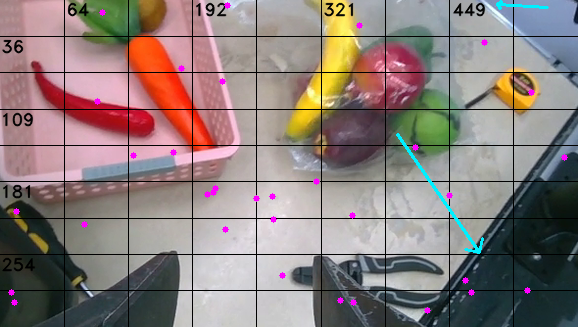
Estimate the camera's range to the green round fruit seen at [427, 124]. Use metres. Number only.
0.480
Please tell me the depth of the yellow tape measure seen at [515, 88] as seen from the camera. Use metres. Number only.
0.619
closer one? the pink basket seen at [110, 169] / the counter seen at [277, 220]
pink basket
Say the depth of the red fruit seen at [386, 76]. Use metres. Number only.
0.447
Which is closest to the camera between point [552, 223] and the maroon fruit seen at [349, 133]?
maroon fruit seen at [349, 133]
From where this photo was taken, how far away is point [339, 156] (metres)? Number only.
0.476
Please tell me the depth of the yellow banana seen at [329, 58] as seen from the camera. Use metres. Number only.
0.463
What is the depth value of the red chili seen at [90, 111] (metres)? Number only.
0.439
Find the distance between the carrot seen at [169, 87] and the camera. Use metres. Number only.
0.465
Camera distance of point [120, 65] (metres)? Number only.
0.497
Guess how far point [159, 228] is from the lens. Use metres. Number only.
0.433
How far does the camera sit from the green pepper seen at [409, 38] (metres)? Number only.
0.495
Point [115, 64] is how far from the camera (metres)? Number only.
0.495
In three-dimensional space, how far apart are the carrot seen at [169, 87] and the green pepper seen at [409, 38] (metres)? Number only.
0.275
